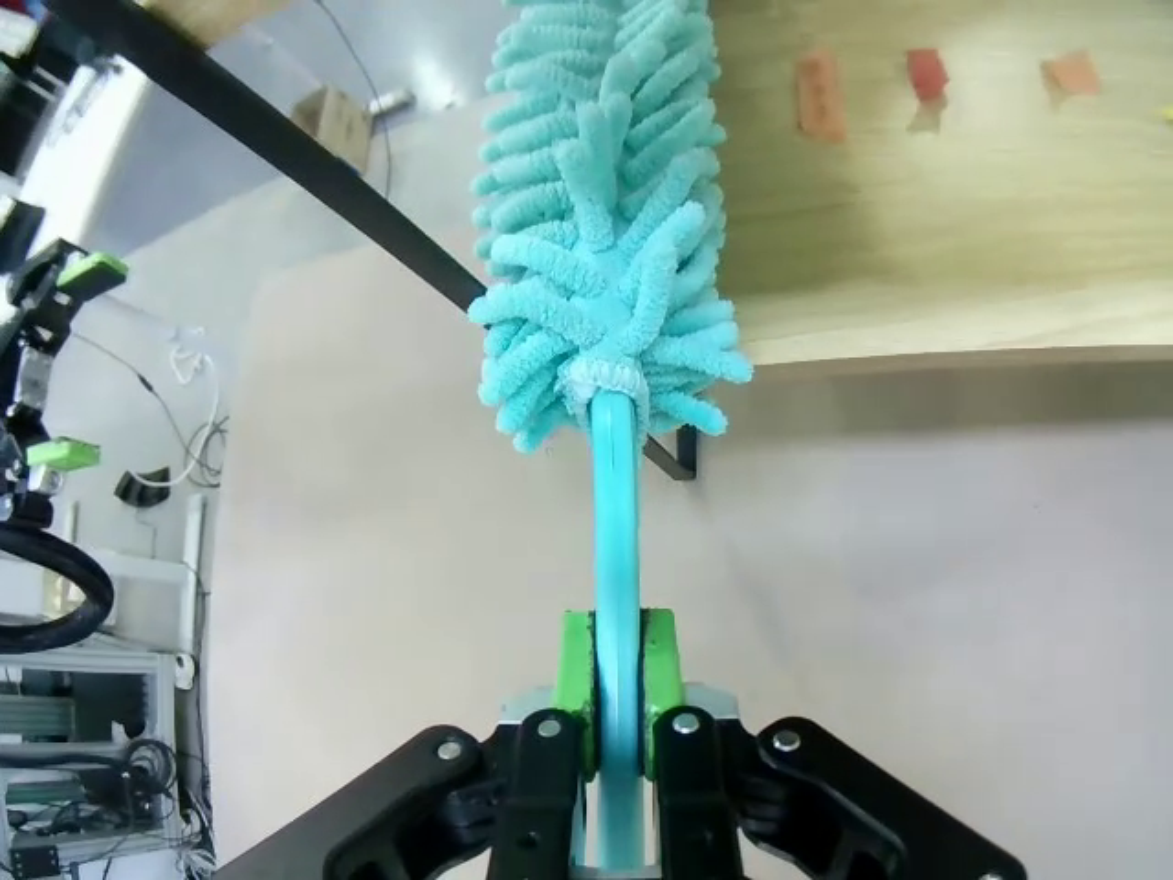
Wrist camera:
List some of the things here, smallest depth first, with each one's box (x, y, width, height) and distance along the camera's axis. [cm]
orange paper piece: [1043, 50, 59, 45], 18.1 cm
red paper piece: [905, 48, 44, 55], 20.4 cm
orange paper piece: [795, 50, 52, 93], 22.0 cm
cardboard box: [291, 86, 81, 86], 174.0 cm

